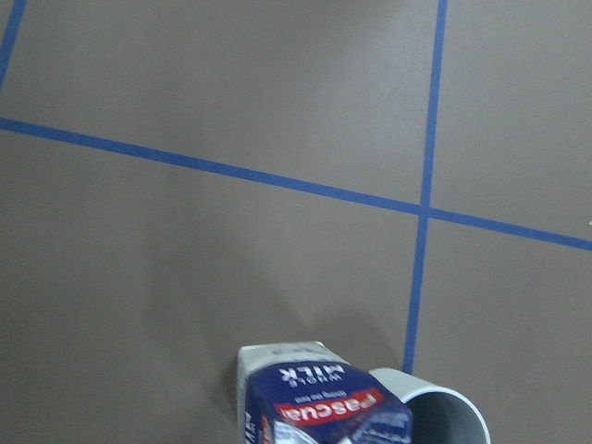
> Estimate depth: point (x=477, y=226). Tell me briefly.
Somewhere near 16.9 inches.
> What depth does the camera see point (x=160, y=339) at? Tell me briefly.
Roughly 14.8 inches from the viewpoint.
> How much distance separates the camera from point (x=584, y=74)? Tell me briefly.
18.7 inches or so.
